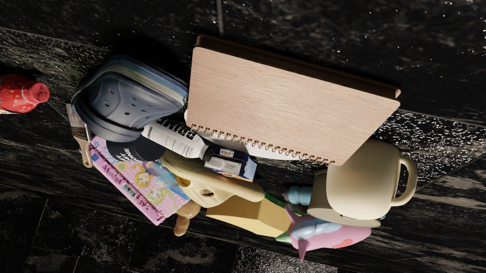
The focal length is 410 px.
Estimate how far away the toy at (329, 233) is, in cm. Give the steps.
Edges: (284, 207), (371, 231)
Real span across the view ≈ 19.5 cm
Apparent span = √((371 − 284)² + (231 − 207)²) = 90 px
Distance = focal length × real span ÷ apparent span = 410 × 19.5 ÷ 90 = 88.8 cm
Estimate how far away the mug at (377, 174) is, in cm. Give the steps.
Edges: (326, 179), (417, 179)
Real span across the view ≈ 12.7 cm
Apparent span = 417 − 326 = 91 px
Distance = focal length × real span ÷ apparent span = 410 × 12.7 ÷ 91 = 57.2 cm
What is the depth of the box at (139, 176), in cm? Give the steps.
Edges: (94, 136), (174, 213)
Real span across the view ≈ 22.9 cm
Apparent span = √((174 − 94)² + (213 − 136)²) = 111 px
Distance = focal length × real span ÷ apparent span = 410 × 22.9 ÷ 111 = 84.6 cm
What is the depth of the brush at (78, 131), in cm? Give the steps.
Edges: (70, 103), (91, 167)
Real span across the view ≈ 12.1 cm
Apparent span = √((91 − 70)² + (167 − 103)²) = 67 px
Distance = focal length × real span ÷ apparent span = 410 × 12.1 ÷ 67 = 74.0 cm
